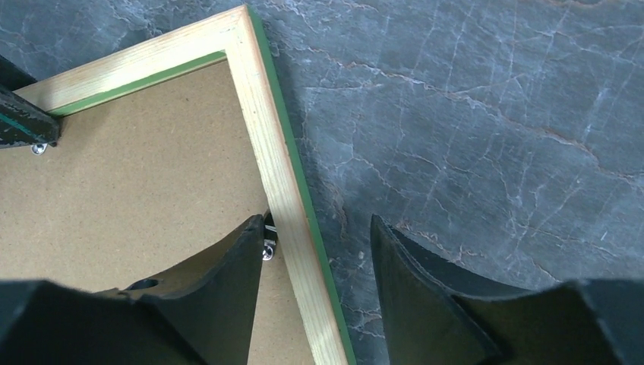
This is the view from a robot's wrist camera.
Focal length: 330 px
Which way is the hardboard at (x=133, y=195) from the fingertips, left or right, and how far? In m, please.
0.093 metres left
